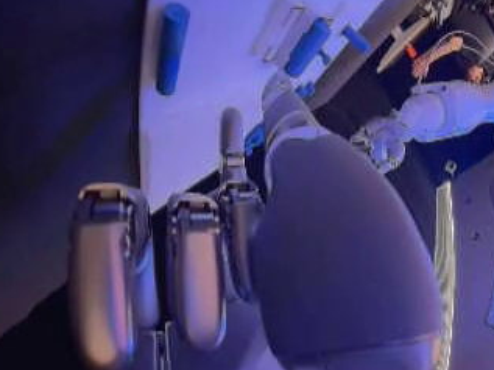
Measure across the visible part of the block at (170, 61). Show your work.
Physical span: about 5.1 cm
Edge pixels: (167, 96), (176, 4)
Span in pixels = sqrt((176 - 167)^2 + (96 - 4)^2) = 92 px
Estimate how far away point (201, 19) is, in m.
0.120
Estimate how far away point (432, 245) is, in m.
2.083
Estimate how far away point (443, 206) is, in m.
2.379
